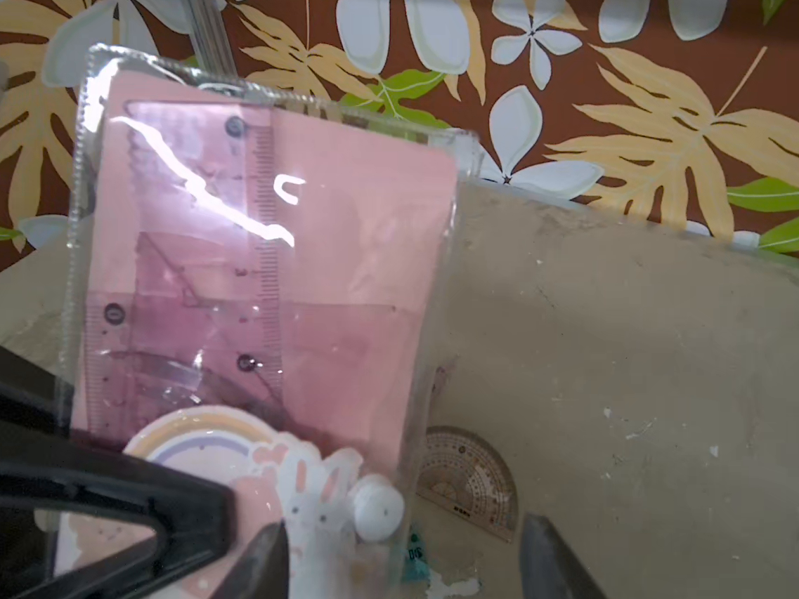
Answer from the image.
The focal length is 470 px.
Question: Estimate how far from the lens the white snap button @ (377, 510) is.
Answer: 105mm from the camera.

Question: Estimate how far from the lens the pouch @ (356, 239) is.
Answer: 109mm from the camera.

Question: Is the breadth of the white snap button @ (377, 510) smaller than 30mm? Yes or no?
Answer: Yes.

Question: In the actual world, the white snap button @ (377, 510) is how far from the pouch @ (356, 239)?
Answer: My estimate is 57mm.

